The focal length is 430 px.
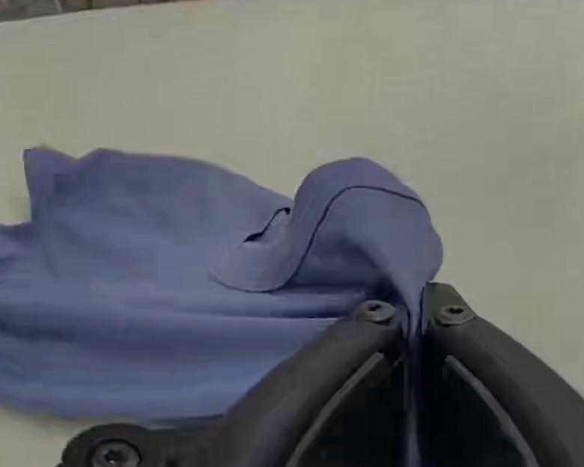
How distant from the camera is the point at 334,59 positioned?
55.6 cm

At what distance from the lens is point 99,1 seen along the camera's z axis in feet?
4.993

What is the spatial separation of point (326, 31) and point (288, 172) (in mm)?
314

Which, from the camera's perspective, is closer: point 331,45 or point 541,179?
point 541,179

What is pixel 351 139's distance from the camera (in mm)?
449

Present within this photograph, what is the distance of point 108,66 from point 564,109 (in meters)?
0.678

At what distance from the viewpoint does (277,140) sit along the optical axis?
46.3 cm

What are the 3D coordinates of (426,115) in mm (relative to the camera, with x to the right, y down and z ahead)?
(154, -134, 459)

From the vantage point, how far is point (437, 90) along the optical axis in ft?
1.594

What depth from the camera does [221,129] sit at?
48.8 cm

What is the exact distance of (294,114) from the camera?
48.9cm

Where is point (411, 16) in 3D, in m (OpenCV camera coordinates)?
(0.190, -0.356, 0.618)

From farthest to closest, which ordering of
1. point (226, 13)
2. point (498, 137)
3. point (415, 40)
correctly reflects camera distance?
1. point (226, 13)
2. point (415, 40)
3. point (498, 137)

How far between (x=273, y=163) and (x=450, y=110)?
215 millimetres

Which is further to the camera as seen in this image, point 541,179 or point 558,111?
point 558,111

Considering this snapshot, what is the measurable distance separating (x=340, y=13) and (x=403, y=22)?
113 millimetres

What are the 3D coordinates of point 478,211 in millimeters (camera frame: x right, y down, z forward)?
(169, -15, 366)

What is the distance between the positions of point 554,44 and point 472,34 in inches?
5.44

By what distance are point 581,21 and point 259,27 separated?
582 mm

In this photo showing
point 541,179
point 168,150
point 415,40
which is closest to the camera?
point 541,179

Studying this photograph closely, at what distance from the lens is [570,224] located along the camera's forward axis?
0.335 m

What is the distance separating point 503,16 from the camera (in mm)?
589
